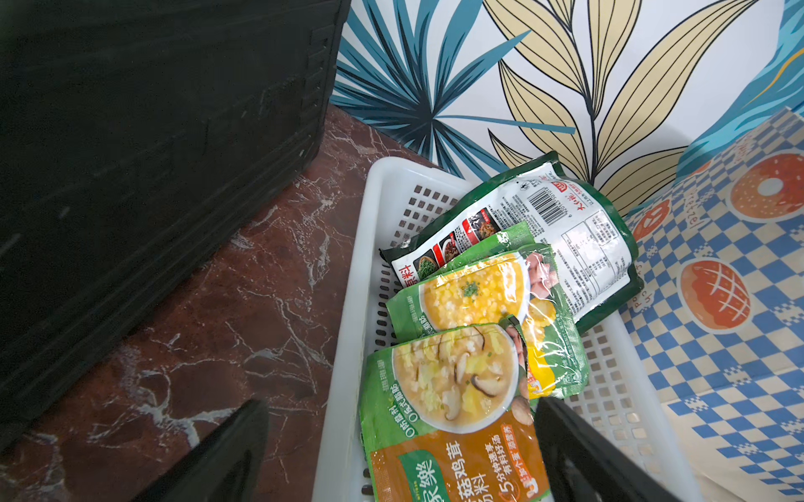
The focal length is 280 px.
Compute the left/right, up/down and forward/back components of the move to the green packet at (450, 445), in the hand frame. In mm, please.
The move is 36 mm right, 123 mm down and 60 mm forward.

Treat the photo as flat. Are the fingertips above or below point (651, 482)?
In the photo, the fingertips are above point (651, 482).

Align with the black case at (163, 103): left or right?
From what I can see, left.

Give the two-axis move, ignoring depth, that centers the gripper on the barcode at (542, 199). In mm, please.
The offset is 139 mm right and 5 mm up.

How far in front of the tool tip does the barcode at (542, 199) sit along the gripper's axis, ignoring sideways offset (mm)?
204 mm along the approach axis.

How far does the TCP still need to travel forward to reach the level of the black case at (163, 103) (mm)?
It's 88 mm.

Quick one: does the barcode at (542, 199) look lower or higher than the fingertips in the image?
The barcode at (542, 199) is higher in the image.

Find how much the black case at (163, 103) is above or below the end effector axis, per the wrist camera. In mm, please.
Moving 86 mm up aligns it.

